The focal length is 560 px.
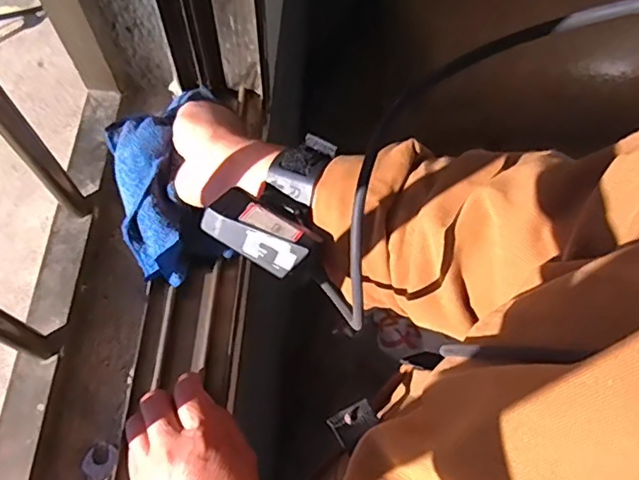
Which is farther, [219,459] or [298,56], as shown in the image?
[298,56]

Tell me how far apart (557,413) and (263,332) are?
1032 mm

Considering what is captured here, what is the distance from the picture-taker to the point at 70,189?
17.76 inches

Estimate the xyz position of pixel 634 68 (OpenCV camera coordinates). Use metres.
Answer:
(0.730, -0.397, 1.302)

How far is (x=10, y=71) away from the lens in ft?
6.009

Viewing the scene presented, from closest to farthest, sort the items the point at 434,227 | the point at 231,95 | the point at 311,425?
1. the point at 434,227
2. the point at 231,95
3. the point at 311,425

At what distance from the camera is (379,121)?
1.555m

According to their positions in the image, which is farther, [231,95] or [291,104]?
[291,104]

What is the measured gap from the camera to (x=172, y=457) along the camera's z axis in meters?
0.356

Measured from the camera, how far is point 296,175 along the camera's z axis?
1.159 ft

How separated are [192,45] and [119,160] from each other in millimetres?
129

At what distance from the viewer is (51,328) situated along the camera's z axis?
438mm

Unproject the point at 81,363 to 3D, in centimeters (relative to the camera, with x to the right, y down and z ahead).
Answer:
(-19.7, 10.2, 46.4)

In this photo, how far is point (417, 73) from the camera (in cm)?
146.4

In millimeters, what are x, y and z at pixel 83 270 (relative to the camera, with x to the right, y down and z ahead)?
(-199, 26, 473)

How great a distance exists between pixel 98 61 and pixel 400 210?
33.4 cm

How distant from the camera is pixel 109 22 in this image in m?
0.493

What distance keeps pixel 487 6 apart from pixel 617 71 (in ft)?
1.118

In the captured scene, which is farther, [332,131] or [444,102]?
[332,131]

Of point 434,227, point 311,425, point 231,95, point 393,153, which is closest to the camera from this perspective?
point 434,227

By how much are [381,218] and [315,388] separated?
892mm

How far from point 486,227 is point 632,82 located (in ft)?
4.104

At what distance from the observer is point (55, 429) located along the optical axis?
1.436ft
